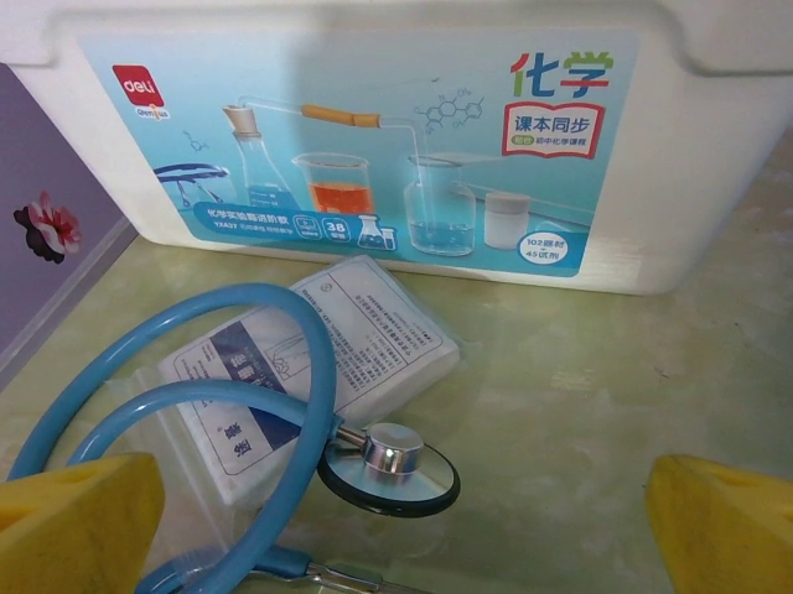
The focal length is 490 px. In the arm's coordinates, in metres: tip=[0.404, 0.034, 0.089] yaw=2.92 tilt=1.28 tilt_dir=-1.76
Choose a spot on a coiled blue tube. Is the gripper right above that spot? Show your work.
Coiled blue tube: pixel (232, 568)
Spot straight below the gripper: (421, 563)
Offset right in the picture ≈ -0.051 m
Offset up in the picture ≈ -0.007 m
Picture right, in the arm's axes = (cos(yaw), sin(yaw)) = (cos(2.92), sin(2.92)) = (-0.976, 0.220)
Picture up, in the arm's axes = (-sin(yaw), cos(yaw)) = (-0.220, -0.976)
Move = offset right × picture right + offset up × picture up = -0.051 × (-0.976, 0.220) + (-0.007) × (-0.220, -0.976) = (0.051, -0.004) m
New position = tip + move = (0.404, 0.034) + (0.051, -0.004) = (0.455, 0.030) m
Length of the move = √(0.051² + (-0.004)²) = 0.051 m
Lined up (within 0.02 m)? 0.051 ≥ 0.02, so no
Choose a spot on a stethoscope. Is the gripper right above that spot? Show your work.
Stethoscope: pixel (381, 469)
Spot straight below the gripper: (421, 563)
Offset right in the picture ≈ -0.011 m
Offset up in the picture ≈ 0.020 m
Picture right, in the arm's axes = (cos(yaw), sin(yaw)) = (cos(2.92), sin(2.92)) = (-0.976, 0.220)
Picture up, in the arm's axes = (-sin(yaw), cos(yaw)) = (-0.220, -0.976)
Move = offset right × picture right + offset up × picture up = -0.011 × (-0.976, 0.220) + 0.020 × (-0.220, -0.976) = (0.006, -0.022) m
New position = tip + move = (0.404, 0.034) + (0.006, -0.022) = (0.410, 0.012) m
Length of the move = √(0.006² + (-0.022)²) = 0.023 m
Lined up (within 0.02 m)? 0.023 ≥ 0.02, so no
